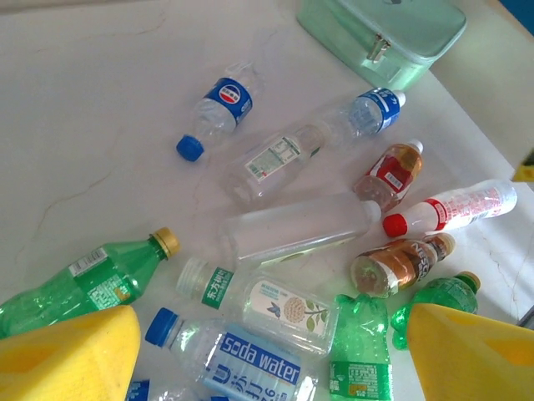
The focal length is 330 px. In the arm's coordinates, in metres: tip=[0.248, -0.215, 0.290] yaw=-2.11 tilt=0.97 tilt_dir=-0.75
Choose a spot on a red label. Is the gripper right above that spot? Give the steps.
Red label: at (388, 169)
Going straight down, the gripper lands at: (198, 357)
Offset right in the image ≈ 0.224 m
Offset up in the image ≈ 0.225 m
Image right, in the arm's axes = (cos(yaw), sin(yaw)) = (cos(-2.11), sin(-2.11)) = (-0.513, -0.858)
Image up, in the arm's axes = (-sin(yaw), cos(yaw)) = (0.858, -0.513)
Move = offset right × image right + offset up × image up = 0.224 × (-0.513, -0.858) + 0.225 × (0.858, -0.513) = (0.078, -0.308) m
Target = tip + move = (0.248, -0.215) + (0.078, -0.308) = (0.326, -0.523) m
Length of the move = √(0.078² + (-0.308)²) = 0.318 m
Lined up (within 0.02 m)? 0.318 ≥ 0.02, so no
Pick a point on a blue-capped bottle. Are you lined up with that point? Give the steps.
Blue-capped bottle: at (229, 100)
Going straight down, the gripper lands at: (198, 357)
Offset right in the image ≈ 0.009 m
Offset up in the image ≈ 0.289 m
Image right, in the arm's axes = (cos(yaw), sin(yaw)) = (cos(-2.11), sin(-2.11)) = (-0.513, -0.858)
Image up, in the arm's axes = (-sin(yaw), cos(yaw)) = (0.858, -0.513)
Move = offset right × image right + offset up × image up = 0.009 × (-0.513, -0.858) + 0.289 × (0.858, -0.513) = (0.243, -0.156) m
Target = tip + move = (0.248, -0.215) + (0.243, -0.156) = (0.491, -0.371) m
Length of the move = √(0.243² + (-0.156)²) = 0.289 m
Lined up (within 0.02 m)? 0.289 ≥ 0.02, so no
